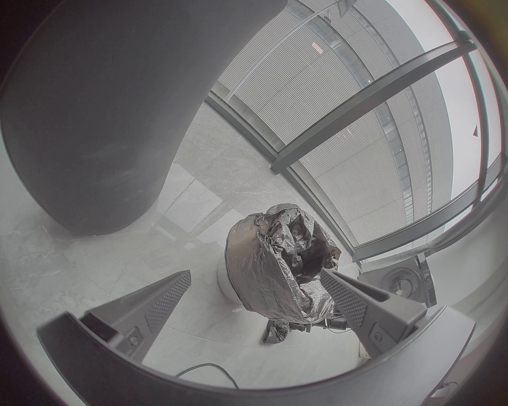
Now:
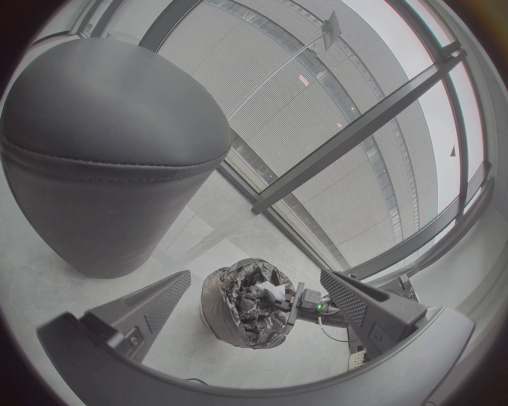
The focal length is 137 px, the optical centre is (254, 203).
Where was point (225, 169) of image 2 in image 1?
[240, 123]
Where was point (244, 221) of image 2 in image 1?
[264, 179]
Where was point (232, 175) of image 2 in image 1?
[248, 130]
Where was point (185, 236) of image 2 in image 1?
[197, 187]
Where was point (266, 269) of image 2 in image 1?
[308, 220]
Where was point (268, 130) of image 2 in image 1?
[288, 80]
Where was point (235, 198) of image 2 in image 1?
[253, 154]
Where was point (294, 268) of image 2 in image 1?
hidden
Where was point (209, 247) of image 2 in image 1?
[226, 202]
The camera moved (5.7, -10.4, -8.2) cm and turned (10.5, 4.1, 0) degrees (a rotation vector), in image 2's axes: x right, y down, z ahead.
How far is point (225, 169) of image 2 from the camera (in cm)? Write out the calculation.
Match in image 1: (240, 123)
Lens distortion: too large to triangulate
Depth ≈ 89.7 cm
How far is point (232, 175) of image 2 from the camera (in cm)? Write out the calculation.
Match in image 1: (248, 130)
Lens distortion: too large to triangulate
Depth ≈ 91.3 cm
